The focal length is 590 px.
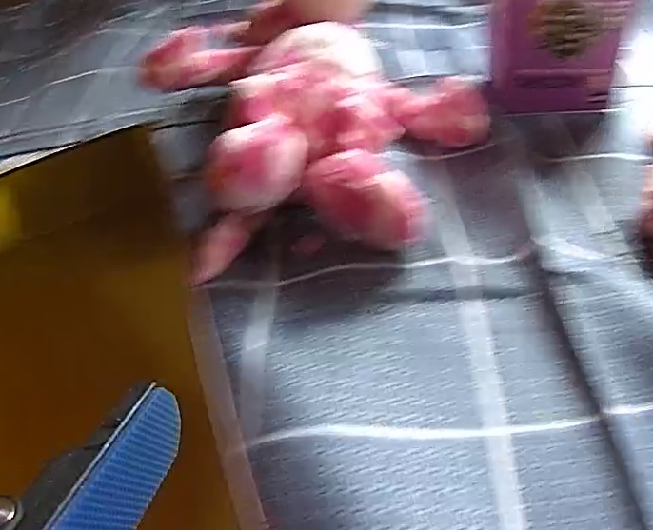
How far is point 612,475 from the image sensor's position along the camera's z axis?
201 mm

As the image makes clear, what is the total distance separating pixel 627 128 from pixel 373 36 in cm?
28.8

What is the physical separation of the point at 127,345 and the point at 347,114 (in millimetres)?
170

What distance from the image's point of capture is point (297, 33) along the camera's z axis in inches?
13.34

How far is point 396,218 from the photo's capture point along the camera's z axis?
288mm

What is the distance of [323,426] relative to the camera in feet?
0.77

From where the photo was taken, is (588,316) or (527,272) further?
(527,272)

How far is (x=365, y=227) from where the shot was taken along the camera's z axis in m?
0.30

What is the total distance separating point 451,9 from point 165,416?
2.018 ft

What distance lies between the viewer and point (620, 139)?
0.38 meters

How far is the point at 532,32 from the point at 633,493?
30.8 centimetres

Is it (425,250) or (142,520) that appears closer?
(142,520)

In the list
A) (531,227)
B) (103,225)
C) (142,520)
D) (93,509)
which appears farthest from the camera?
(103,225)

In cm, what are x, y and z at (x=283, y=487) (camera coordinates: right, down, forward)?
(-1.9, 8.7, 21.8)

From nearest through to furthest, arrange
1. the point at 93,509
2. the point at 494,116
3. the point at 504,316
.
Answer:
the point at 93,509
the point at 504,316
the point at 494,116

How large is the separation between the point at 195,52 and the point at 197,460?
0.796ft

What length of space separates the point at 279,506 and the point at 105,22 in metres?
0.67

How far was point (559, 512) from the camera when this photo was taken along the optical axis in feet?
0.64

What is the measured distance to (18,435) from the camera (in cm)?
25.5

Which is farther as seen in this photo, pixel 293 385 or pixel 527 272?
pixel 527 272

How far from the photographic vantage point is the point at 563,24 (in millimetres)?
358

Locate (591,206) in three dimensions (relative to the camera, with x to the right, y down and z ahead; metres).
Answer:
(0.161, -0.034, 0.329)

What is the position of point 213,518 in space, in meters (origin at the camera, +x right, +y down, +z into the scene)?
(-0.047, 0.100, 0.215)
